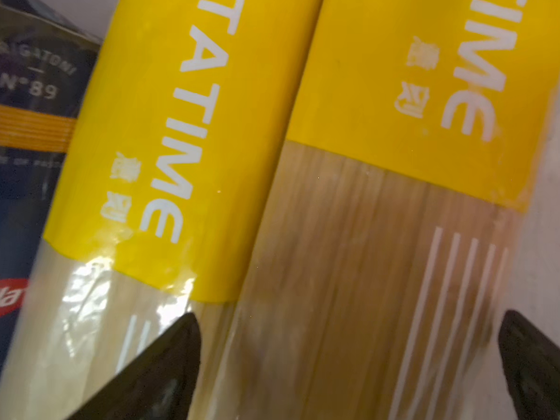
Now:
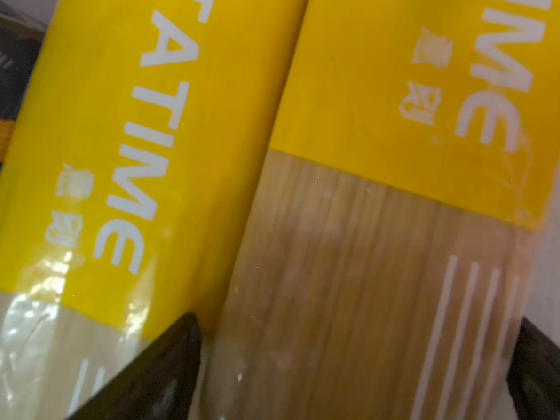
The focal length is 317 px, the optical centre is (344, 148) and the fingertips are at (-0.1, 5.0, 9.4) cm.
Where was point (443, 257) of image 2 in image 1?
[431, 228]
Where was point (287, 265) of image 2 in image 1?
[301, 236]
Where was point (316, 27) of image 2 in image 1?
[325, 37]
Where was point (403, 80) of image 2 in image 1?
[397, 80]
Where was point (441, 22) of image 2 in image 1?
[430, 32]
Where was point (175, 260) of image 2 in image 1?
[208, 232]
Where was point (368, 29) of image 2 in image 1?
[369, 38]
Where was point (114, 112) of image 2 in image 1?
[158, 109]
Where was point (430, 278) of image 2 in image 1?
[421, 246]
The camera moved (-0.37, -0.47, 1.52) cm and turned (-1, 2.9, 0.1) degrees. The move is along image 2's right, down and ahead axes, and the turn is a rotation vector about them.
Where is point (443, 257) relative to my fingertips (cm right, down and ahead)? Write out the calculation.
In image 1: (431, 228)
Lens distortion: small
Without the rotation = (431, 228) rotated by (1, -2.9, -0.1) degrees = (414, 221)
Shift in y = 221 - 257 = -36 px
Pixels from centre = 221 - 148 = 73 px
Depth = (focal length * move down - pixels from centre * move ahead) / shift = (317 * (-0.47) - 73 * 1.52) / (-36) = (-148.99 - 110.96) / (-36) = -259.95 / (-36) = 7.2 cm
Right of the camera ~ 2.3 cm
Down from the camera ~ 2.3 cm
Offset = (right, down, depth) - fingertips = (2.3, 2.3, 7.2) - (-0.1, 5.0, 9.4) = (2.4, -2.7, -2.2) cm
Is that point where the fingertips would close? no
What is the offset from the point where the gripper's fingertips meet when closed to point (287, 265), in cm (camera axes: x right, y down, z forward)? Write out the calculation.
In image 1: (301, 236)
Lens distortion: small
Without the rotation = (301, 236) rotated by (1, -2.9, -0.1) degrees = (285, 231)
Shift in y = 231 - 265 = -34 px
Pixels from centre = 231 - 148 = 83 px
Depth = (focal length * move down - pixels from centre * move ahead) / shift = (317 * (-0.47) - 83 * 1.52) / (-34) = (-148.99 - 126.16) / (-34) = -275.15 / (-34) = 8.1 cm
Right of the camera ~ -1.4 cm
Down from the camera ~ 2.8 cm
Offset = (right, down, depth) - fingertips = (-1.4, 2.8, 8.1) - (-0.1, 5.0, 9.4) = (-1.3, -2.2, -1.3) cm
Is that point where the fingertips would close? no
